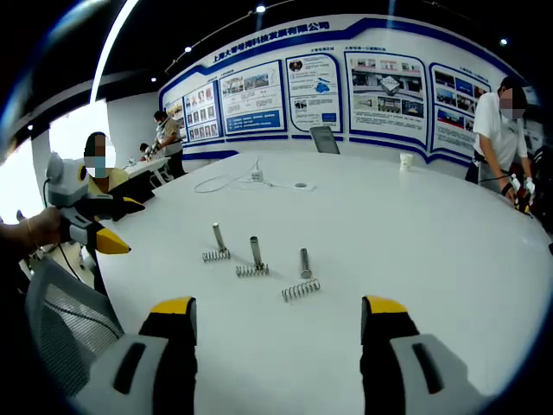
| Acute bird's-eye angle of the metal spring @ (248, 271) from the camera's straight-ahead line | 86° |
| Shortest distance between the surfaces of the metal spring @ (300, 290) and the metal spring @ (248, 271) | 48 millimeters |
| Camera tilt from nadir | 63° |
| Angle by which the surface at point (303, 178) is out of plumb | 90° |
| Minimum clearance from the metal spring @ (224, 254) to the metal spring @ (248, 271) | 42 millimeters |
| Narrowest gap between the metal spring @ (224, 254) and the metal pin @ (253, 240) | 58 millimeters |
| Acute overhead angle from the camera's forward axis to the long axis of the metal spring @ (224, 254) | 89° |
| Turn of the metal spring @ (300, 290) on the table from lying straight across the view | 18° |
